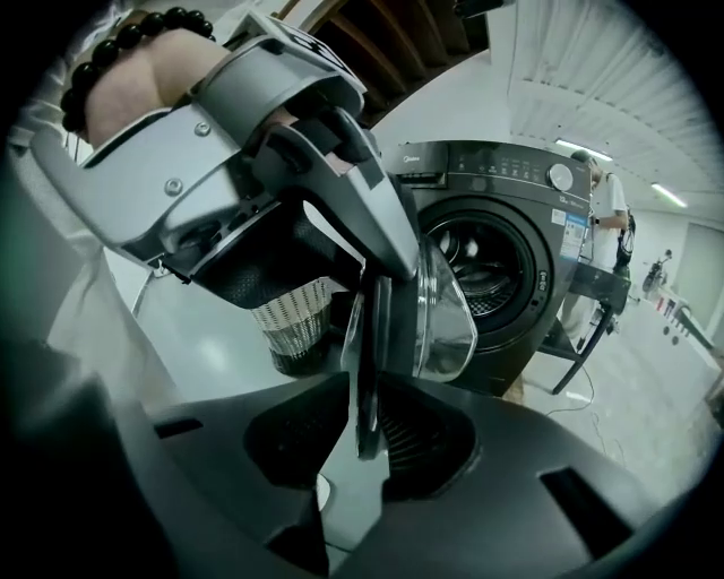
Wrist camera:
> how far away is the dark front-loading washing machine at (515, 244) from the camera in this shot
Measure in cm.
35.4 cm
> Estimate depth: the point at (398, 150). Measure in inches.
16.3 in
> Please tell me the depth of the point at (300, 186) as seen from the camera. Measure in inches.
3.4 in
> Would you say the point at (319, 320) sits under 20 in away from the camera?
no
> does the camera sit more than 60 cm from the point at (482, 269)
yes
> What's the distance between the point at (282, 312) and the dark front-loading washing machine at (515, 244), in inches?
28.8 in
